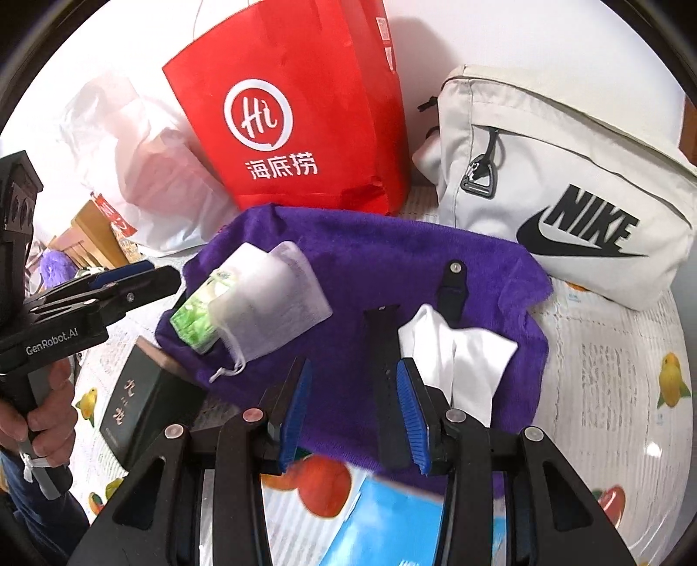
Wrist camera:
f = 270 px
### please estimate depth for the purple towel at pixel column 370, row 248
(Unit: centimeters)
The camera is 27.7 centimeters from the purple towel at pixel column 370, row 248.

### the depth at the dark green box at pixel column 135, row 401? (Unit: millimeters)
That's 162 millimeters.

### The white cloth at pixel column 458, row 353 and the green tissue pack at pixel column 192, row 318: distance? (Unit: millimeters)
244 millimeters or so.

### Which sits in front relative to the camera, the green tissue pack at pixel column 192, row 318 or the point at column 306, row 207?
The green tissue pack at pixel column 192, row 318.

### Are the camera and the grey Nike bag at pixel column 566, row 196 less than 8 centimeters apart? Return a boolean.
False

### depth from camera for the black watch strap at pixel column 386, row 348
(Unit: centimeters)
I'd say 19.4 centimeters.

